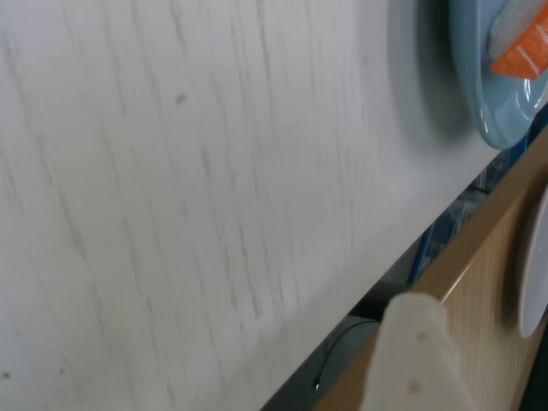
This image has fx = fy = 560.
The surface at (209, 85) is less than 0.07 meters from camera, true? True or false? False
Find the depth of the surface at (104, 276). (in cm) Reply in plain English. From the lens, the surface at (104, 276) is about 12.6 centimeters away.
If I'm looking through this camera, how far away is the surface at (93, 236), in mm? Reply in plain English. The distance from the camera to the surface at (93, 236) is 121 millimeters.
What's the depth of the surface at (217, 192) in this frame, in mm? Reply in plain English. Seen from the camera, the surface at (217, 192) lies at a depth of 150 millimeters.
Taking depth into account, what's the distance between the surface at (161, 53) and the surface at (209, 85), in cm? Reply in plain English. Straight-line distance, the surface at (161, 53) to the surface at (209, 85): 1.7 centimeters.
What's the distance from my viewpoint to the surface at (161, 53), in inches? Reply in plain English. The surface at (161, 53) appears at a camera distance of 4.9 inches.
